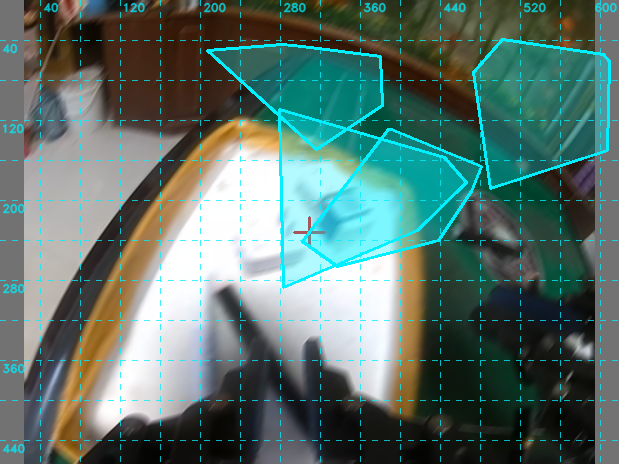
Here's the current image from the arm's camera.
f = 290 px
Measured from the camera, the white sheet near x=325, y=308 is 201 millimeters away.
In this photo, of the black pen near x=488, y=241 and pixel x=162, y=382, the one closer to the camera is pixel x=162, y=382.
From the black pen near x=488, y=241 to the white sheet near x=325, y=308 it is 242 millimeters.
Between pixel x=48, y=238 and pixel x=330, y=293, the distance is 1244 millimeters.
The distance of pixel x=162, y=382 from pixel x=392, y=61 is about 1308 millimeters.
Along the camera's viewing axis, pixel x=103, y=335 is 119 millimeters out.
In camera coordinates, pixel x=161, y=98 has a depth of 1178 millimeters.
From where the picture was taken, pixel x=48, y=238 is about 828 millimeters away.
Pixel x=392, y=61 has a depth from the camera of 1047 millimeters.
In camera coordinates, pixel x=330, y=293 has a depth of 211 millimeters.
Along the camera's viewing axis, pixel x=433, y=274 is 258 millimeters out.
